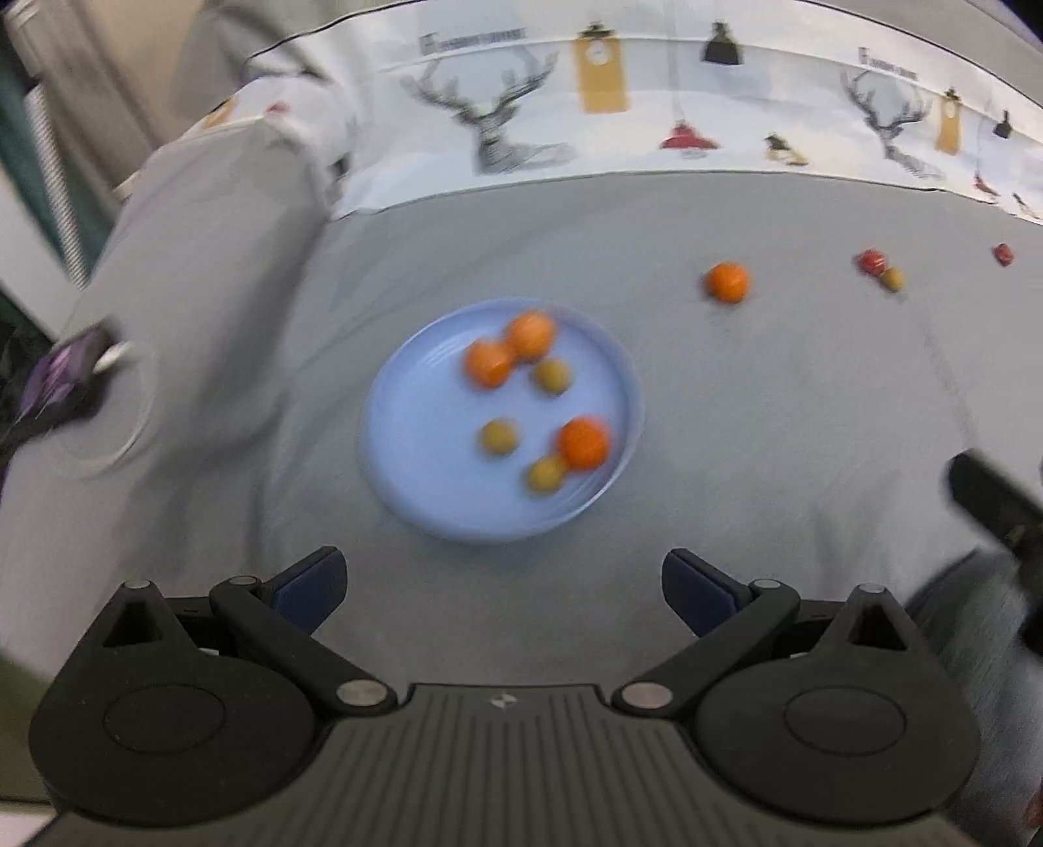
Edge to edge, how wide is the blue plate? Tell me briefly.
Somewhere near 0.205 metres.
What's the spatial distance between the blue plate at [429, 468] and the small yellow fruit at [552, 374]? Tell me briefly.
About 0.114 metres, straight-line.
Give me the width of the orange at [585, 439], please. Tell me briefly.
About 0.035 metres, judging by the image.
